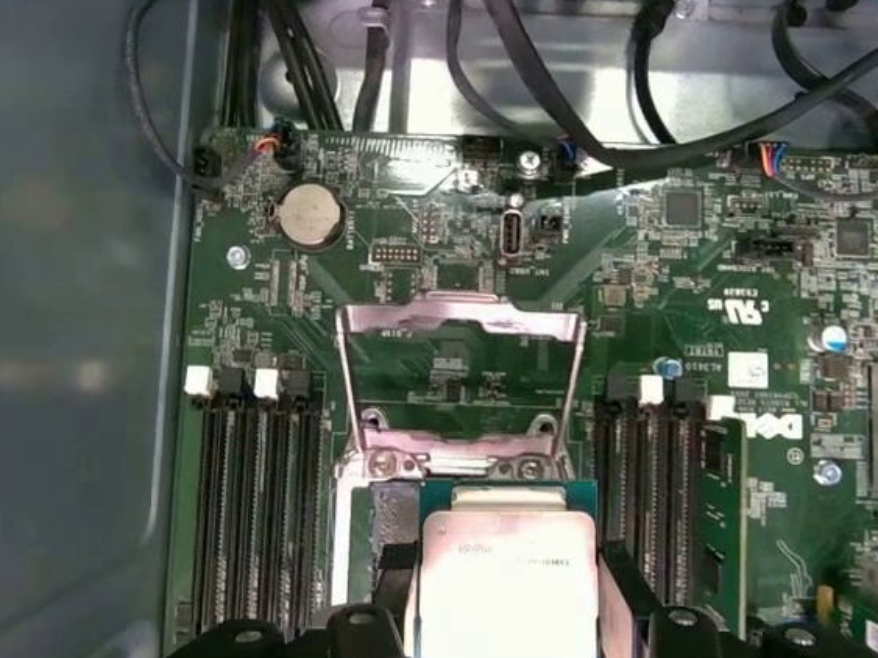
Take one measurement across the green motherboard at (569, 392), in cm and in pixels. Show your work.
Actual span ≈ 21.7 cm
Endpoints: (187, 392), (870, 392)
Span in pixels = 870 - 187 = 683 px
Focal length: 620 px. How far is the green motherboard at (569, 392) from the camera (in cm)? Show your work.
Distance = focal length * actual span / span in pixels = 620 * 21.7 / 683 = 19.7 cm
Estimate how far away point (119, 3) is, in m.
0.163
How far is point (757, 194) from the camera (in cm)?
20.8
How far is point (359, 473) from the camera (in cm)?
19.6
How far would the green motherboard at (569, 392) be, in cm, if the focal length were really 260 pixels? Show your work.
Distance = focal length * actual span / span in pixels = 260 * 21.7 / 683 = 8.3 cm
